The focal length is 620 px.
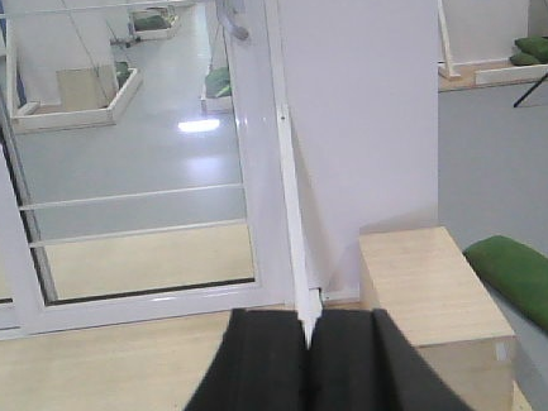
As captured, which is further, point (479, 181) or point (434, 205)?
point (479, 181)

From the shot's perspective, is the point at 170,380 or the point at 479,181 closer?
the point at 170,380

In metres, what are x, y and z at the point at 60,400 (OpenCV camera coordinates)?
(-0.488, 0.446, 1.496)

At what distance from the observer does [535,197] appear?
2.284 meters

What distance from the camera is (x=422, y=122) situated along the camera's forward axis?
1.578 m

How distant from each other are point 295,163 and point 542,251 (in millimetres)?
883

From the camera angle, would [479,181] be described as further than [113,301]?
Yes

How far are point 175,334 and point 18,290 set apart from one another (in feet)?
1.389

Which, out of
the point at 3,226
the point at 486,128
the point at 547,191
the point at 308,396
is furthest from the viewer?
the point at 486,128

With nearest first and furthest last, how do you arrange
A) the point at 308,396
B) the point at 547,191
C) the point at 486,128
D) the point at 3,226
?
1. the point at 308,396
2. the point at 3,226
3. the point at 547,191
4. the point at 486,128

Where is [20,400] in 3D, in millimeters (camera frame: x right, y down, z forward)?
(-581, 448, 1512)

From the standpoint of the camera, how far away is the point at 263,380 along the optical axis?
0.310 feet

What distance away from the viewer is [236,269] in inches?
68.71

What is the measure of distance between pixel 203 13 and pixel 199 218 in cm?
52.2

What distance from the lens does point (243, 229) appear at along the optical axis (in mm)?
1695

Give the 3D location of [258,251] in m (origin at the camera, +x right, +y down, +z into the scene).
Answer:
(-0.041, 0.122, 1.697)

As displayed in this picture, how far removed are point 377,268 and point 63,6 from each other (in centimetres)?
94.2

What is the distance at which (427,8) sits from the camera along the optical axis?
4.823 feet

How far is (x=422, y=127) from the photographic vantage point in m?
1.583

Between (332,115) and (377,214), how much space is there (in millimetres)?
299

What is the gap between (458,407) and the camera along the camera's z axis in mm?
89

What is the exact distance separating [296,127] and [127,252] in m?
0.564

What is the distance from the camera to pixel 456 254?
4.953 ft
